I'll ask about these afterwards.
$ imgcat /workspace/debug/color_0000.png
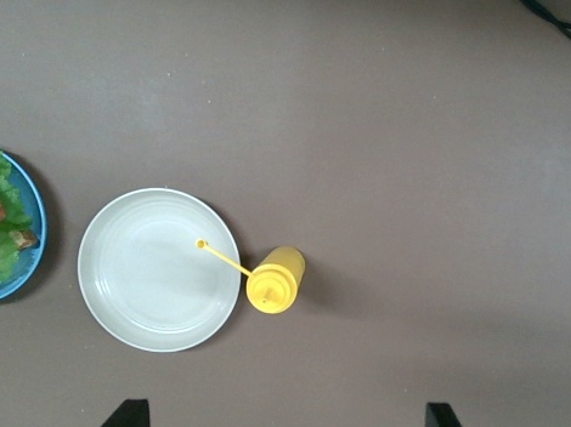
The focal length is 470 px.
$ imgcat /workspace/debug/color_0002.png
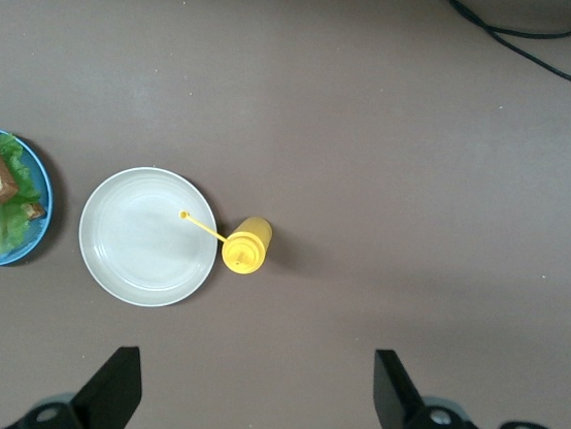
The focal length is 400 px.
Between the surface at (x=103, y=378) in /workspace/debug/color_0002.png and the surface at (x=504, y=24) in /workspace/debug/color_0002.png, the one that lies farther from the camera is the surface at (x=504, y=24) in /workspace/debug/color_0002.png.
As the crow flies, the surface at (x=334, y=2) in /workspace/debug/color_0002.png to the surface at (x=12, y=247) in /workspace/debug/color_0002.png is 0.571m.
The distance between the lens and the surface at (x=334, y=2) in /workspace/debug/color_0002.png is 0.541m.
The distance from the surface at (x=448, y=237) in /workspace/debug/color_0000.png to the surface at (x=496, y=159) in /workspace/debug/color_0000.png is 0.107m.
